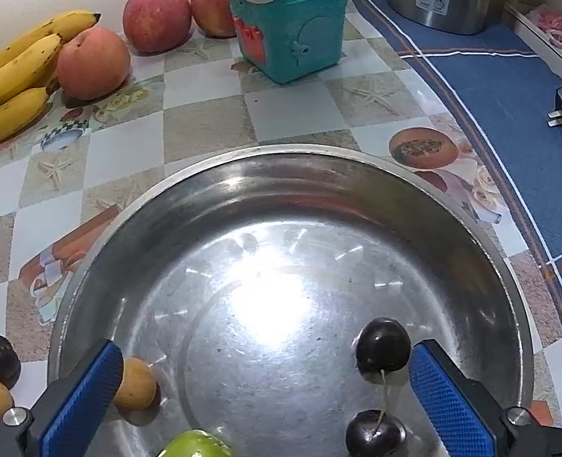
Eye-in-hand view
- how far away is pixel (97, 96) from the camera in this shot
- ~27.7 centimeters.
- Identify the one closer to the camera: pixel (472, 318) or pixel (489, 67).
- Pixel (472, 318).
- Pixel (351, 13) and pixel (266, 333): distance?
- ~34.9 centimeters.
